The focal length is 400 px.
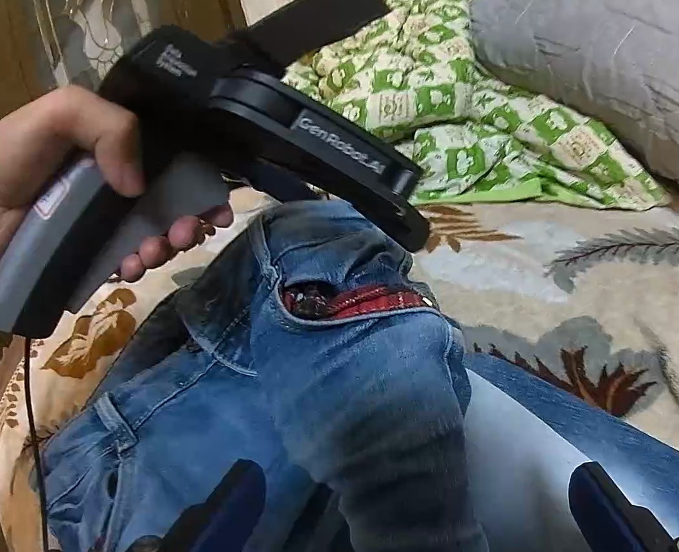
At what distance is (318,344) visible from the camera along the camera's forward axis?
0.173 m

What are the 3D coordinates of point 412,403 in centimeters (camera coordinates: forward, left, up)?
(14.0, -2.7, -4.7)

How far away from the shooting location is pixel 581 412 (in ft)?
0.510

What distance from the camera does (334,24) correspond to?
140mm

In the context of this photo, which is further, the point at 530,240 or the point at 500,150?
the point at 500,150

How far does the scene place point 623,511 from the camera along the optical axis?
61mm

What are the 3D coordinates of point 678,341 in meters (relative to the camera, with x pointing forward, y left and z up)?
(0.184, -0.216, -0.033)

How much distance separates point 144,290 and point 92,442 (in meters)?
0.216

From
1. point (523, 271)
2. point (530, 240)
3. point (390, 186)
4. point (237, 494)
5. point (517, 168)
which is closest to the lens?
point (237, 494)

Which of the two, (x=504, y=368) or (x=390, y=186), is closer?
(x=390, y=186)

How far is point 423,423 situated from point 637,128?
359 mm

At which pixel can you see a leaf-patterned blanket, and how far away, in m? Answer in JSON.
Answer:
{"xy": [633, 295], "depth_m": 0.226}

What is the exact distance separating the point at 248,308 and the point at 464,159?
0.864 ft

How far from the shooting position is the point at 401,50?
0.447m

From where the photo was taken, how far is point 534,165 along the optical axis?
14.55 inches

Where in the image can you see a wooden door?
(22, 26)

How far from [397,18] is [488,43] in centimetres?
13.7

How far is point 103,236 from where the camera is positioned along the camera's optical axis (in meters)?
0.139

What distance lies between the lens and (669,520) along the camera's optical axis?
91 millimetres
